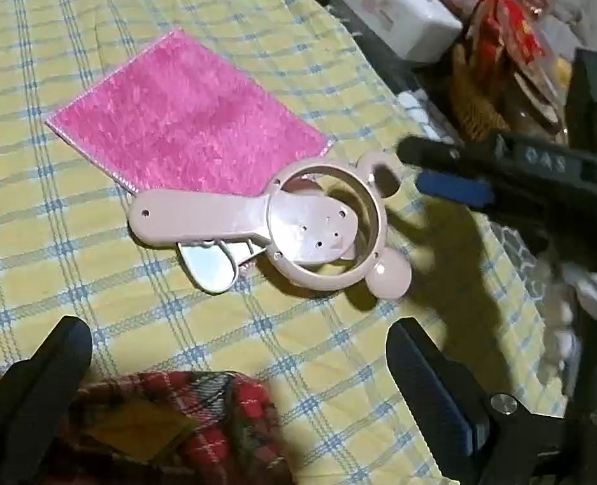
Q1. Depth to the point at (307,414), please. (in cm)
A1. Approximately 21.9 centimetres

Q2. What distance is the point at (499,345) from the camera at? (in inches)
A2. Approximately 12.5 inches

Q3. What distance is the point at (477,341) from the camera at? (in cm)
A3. Approximately 30.7 centimetres

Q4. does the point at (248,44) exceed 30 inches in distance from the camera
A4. No

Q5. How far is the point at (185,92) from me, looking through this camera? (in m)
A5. Approximately 0.277 metres

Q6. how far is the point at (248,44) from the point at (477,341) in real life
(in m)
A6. Approximately 0.348 metres

